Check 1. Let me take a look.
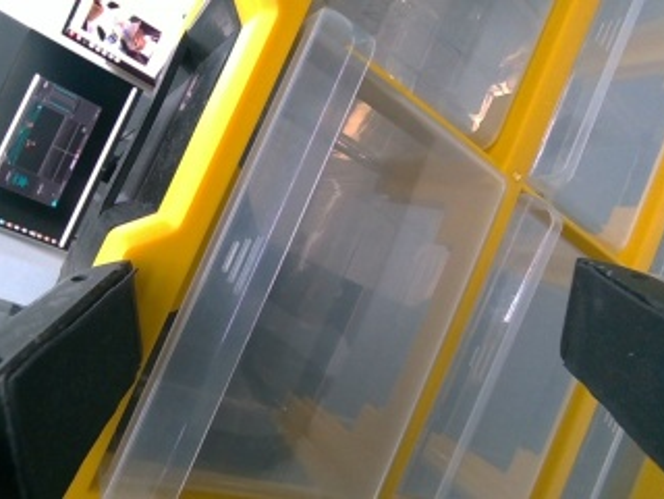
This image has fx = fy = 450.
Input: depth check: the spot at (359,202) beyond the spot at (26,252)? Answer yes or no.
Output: No.
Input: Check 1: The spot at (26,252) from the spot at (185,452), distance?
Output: 1.315 m.
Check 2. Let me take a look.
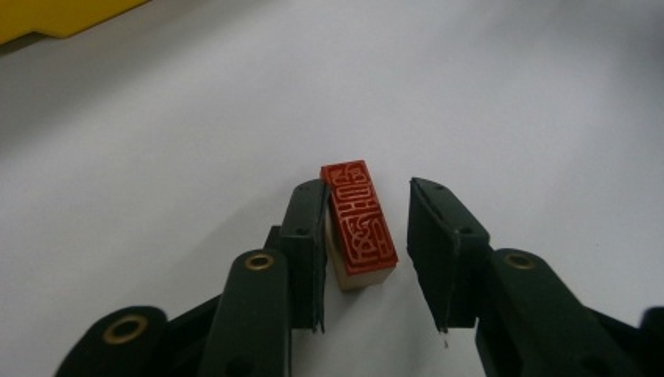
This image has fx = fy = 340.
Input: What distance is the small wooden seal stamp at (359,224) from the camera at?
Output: 0.100 m.
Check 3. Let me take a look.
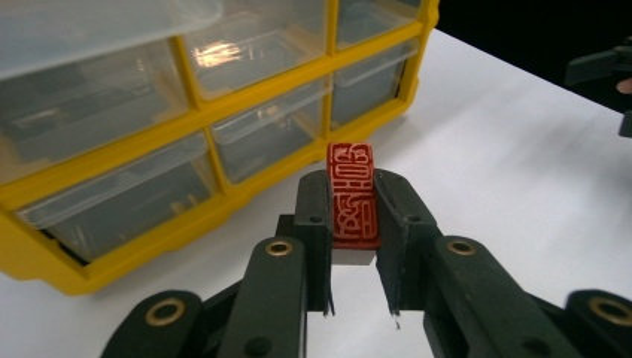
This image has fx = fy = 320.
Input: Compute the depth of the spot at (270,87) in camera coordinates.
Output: 0.247 m.
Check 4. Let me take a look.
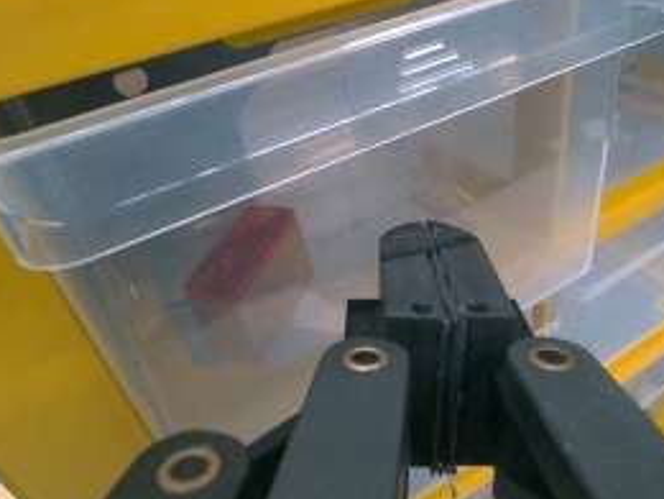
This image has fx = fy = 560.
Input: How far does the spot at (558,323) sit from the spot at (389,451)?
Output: 0.146 m.
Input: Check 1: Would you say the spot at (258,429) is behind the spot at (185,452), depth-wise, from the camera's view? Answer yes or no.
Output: Yes.
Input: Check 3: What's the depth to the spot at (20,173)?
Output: 0.173 m.
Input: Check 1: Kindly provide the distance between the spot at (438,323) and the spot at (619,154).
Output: 0.116 m.
